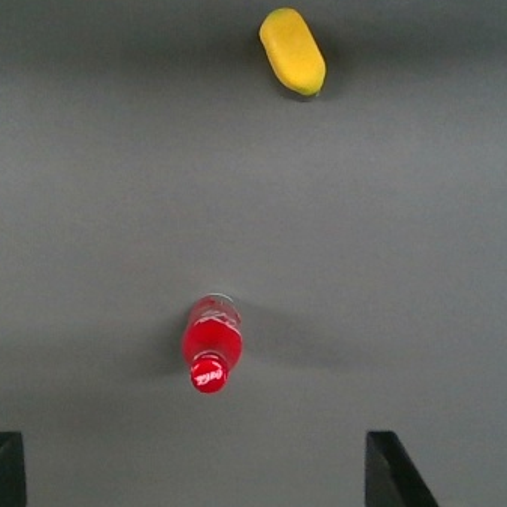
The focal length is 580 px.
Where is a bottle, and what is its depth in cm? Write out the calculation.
Pixel: (212, 333)
Endpoints: (182, 343), (241, 343)
Size in pixels = 241 - 182 = 59 px
Actual size ≈ 5.0 cm
Distance = focal length * actual size / size in pixels = 580 * 5.0 / 59 = 49.2 cm
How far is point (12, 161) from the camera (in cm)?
59.4
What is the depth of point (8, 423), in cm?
62.0
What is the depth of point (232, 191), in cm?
59.7
